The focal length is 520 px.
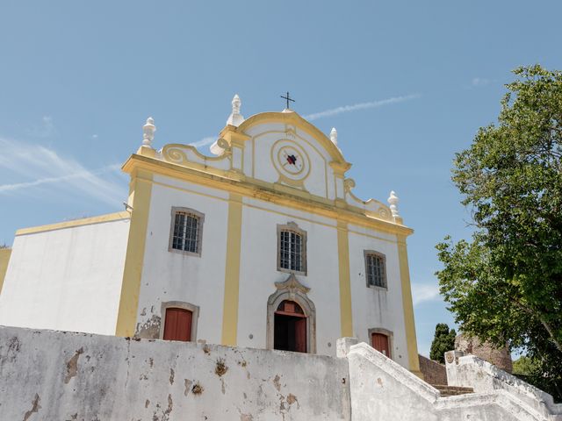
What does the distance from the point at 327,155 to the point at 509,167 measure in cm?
760

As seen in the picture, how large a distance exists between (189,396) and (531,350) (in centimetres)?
1098

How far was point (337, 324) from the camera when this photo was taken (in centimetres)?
1628

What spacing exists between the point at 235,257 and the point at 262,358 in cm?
608

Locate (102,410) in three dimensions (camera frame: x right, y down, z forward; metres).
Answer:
(-2.56, 2.87, 7.43)

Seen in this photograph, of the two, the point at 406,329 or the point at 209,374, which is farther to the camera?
the point at 406,329

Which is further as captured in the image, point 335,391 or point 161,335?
point 161,335

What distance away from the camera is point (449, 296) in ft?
42.2

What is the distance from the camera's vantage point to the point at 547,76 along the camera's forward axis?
12555mm

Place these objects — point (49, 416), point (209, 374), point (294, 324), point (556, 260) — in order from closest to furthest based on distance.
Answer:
point (49, 416) → point (209, 374) → point (556, 260) → point (294, 324)

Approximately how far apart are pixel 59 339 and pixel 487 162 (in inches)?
398

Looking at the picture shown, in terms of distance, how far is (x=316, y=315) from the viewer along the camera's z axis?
15.9 metres

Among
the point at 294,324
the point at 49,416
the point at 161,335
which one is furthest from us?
the point at 294,324

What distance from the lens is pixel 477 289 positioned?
40.2ft

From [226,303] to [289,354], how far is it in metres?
5.13

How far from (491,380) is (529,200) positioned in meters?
4.15

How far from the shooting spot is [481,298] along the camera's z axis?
12.3 meters

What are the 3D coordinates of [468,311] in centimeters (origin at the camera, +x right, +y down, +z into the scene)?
(452, 244, 1250)

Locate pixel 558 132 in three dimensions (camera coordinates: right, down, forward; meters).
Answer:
(6.54, -1.85, 12.23)

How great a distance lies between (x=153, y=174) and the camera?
14.6m

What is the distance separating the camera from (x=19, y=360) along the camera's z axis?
279 inches

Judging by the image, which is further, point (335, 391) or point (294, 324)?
point (294, 324)

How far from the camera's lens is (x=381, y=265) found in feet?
60.3
